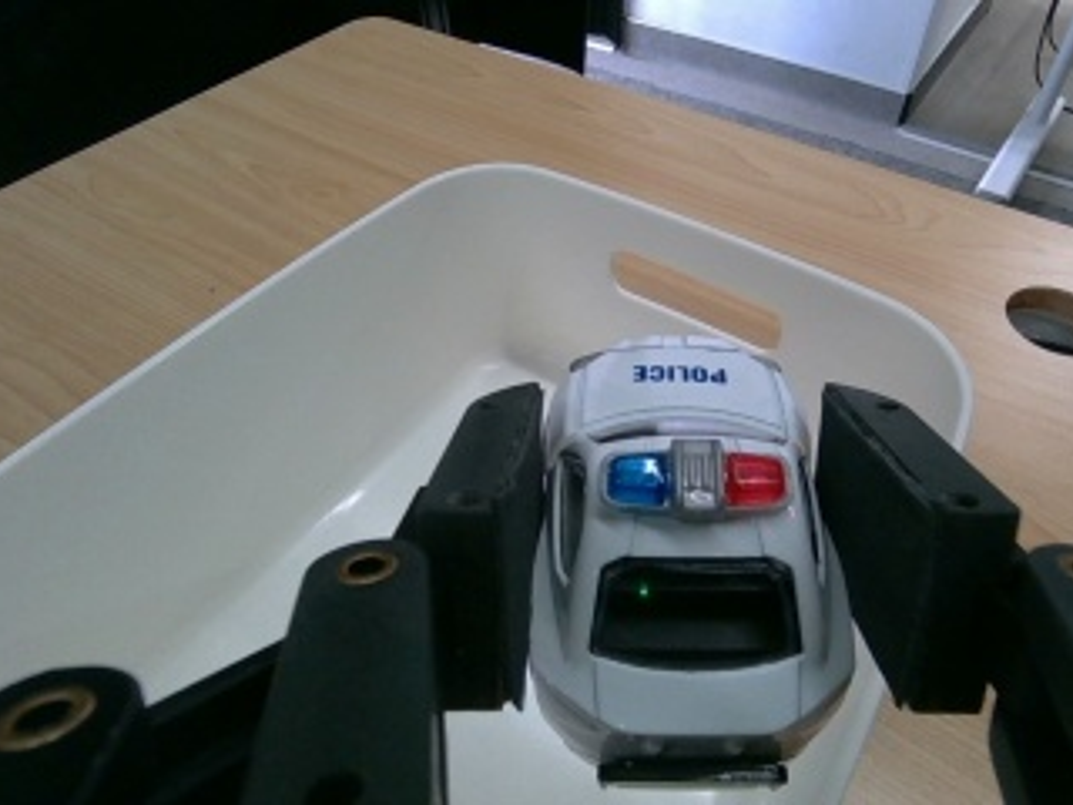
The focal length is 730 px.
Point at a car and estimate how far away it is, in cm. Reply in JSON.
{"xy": [692, 625], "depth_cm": 7.5}
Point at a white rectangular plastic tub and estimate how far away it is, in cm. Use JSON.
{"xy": [119, 555], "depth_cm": 21.2}
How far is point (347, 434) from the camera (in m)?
0.274
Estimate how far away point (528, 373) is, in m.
0.323
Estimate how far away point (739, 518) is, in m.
0.079
